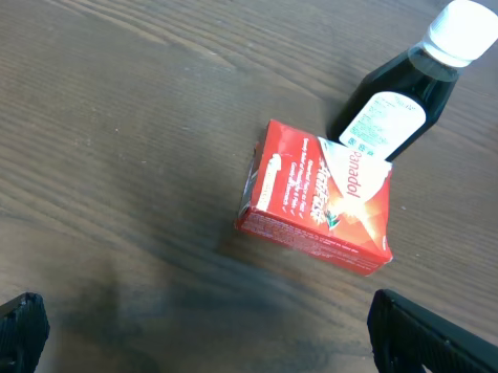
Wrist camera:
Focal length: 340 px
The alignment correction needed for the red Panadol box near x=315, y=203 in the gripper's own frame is 0.07m right and 0.02m down.
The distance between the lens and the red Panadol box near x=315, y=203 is 0.19m.
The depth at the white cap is 0.17m.
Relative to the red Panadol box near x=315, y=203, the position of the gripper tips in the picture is lower.
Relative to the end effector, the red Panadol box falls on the right.
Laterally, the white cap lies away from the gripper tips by 0.14m right.
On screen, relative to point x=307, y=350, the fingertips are higher.
